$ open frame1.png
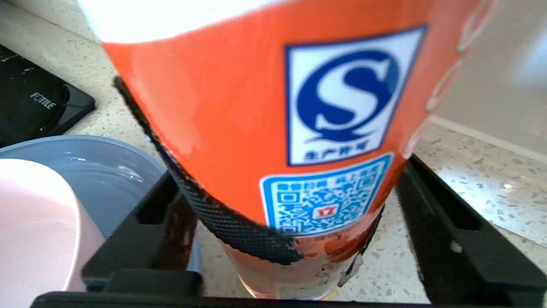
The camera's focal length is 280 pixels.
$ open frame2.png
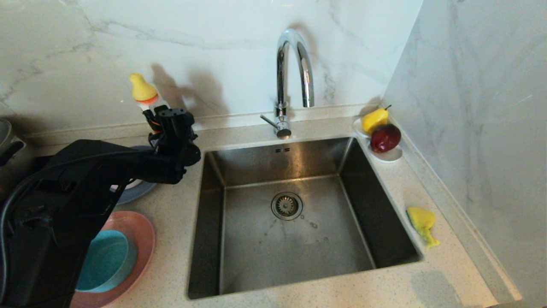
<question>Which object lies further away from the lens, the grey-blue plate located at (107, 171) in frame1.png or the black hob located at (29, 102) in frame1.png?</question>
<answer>The black hob.</answer>
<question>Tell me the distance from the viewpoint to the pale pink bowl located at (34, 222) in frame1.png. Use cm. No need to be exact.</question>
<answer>14 cm.</answer>
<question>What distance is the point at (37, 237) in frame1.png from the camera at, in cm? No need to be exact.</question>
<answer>14 cm.</answer>
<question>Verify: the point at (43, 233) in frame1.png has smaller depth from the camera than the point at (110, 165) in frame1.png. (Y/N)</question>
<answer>Y.</answer>
